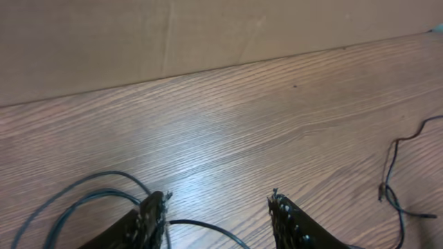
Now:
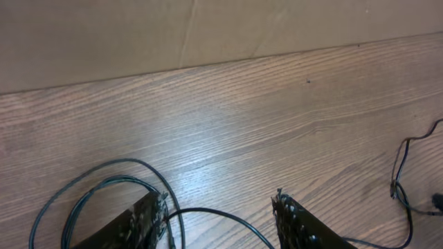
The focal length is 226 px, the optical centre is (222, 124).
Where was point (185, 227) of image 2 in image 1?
[172, 240]
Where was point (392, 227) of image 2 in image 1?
[384, 229]
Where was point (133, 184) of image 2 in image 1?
[116, 197]
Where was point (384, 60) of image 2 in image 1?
[370, 62]
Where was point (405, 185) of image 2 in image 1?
[395, 186]
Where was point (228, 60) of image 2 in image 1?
[212, 68]
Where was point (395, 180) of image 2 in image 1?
[385, 182]
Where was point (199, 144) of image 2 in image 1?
[184, 154]
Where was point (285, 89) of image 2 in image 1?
[271, 95]
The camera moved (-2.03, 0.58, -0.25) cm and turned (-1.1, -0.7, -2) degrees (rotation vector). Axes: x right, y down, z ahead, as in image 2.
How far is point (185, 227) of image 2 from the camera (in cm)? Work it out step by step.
Match in image 1: (172, 240)
Lens distortion: small
Without the rotation = (172, 240) rotated by (1.1, 0.7, 2) degrees = (171, 233)
Shift in x = 171 - 185 = -14 px
Pixels from centre = 171 - 222 = -51 px
Depth = (focal length * move right - pixels from centre * move ahead) / shift = (226 * (-2.03) - (-51) * (-0.25)) / (-14) = (-458.78 - 12.75) / (-14) = -471.53 / (-14) = 33.7 cm
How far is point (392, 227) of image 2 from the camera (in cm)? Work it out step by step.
Match in image 1: (384, 229)
Lens distortion: small
Without the rotation = (384, 229) rotated by (1.1, 0.7, 2) degrees = (383, 230)
Shift in x = 383 - 392 = -9 px, too small to triangulate
Depth ≈ 43.1 cm
